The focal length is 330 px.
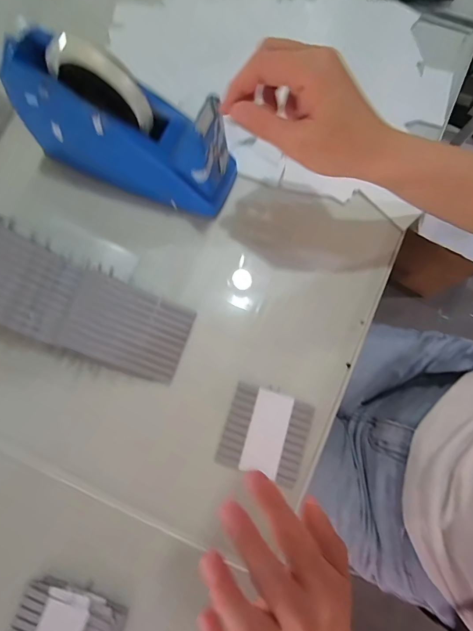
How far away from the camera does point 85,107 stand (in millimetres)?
293

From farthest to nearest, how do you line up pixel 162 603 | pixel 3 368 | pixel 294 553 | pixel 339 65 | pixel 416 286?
1. pixel 416 286
2. pixel 3 368
3. pixel 162 603
4. pixel 339 65
5. pixel 294 553

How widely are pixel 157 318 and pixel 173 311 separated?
1.8cm

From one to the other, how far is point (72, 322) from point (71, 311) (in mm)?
11

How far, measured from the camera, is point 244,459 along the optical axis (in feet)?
1.006

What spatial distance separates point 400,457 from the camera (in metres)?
0.376

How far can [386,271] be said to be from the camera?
1.152ft

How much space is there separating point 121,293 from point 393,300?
109.1 cm

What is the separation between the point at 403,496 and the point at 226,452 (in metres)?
0.202

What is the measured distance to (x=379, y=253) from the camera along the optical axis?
35.9 centimetres

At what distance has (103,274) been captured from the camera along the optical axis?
326mm

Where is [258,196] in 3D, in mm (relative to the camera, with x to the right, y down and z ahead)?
(24, -132, 369)

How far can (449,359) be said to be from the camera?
0.429 metres

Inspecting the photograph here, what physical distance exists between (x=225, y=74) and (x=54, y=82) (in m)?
0.253

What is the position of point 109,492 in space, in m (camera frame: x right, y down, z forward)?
(-0.119, 0.167, 0.305)

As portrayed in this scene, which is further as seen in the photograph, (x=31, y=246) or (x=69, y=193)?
(x=69, y=193)

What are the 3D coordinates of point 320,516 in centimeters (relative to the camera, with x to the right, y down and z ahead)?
(5.7, 13.6, 22.1)

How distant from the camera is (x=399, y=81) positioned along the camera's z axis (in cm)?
41.6

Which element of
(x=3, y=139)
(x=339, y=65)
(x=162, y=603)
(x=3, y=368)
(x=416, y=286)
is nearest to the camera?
(x=339, y=65)

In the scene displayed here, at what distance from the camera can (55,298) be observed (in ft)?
1.015

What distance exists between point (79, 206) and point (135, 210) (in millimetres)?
63

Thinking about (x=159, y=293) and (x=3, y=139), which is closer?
(x=159, y=293)

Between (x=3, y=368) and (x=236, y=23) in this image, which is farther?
(x=236, y=23)
